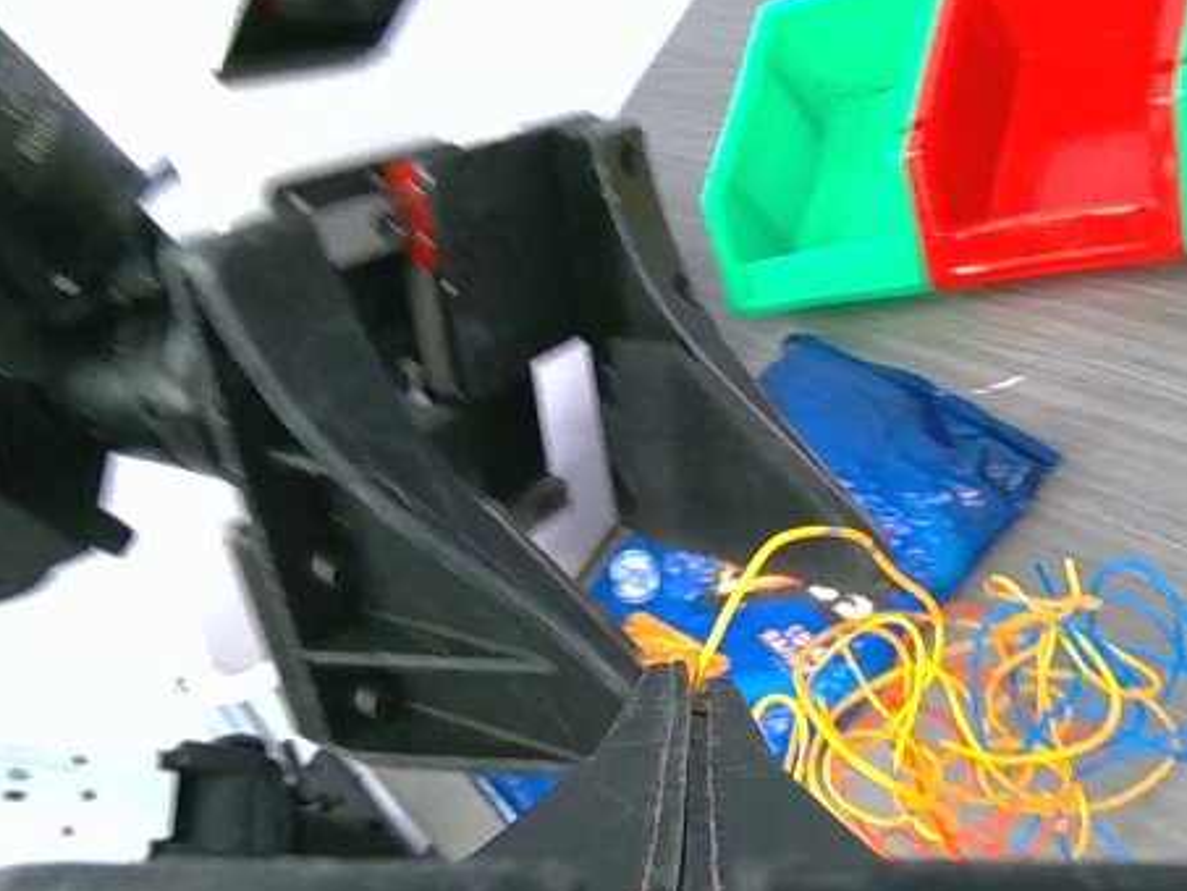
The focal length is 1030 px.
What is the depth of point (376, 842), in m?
0.589
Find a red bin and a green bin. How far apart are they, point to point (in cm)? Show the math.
Red bin: at (1046, 119), depth ~ 54.5 cm
Green bin: at (805, 203), depth ~ 62.1 cm
Offset across the image ~ 12.3 cm
Depth offset = 62.1 - 54.5 = 7.6 cm
Total distance = sqrt(offset across the image**2 + depth offset**2) = sqrt(12.3**2 + 7.6**2) = 14.5 cm
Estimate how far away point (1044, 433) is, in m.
0.478
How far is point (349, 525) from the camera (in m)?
0.186
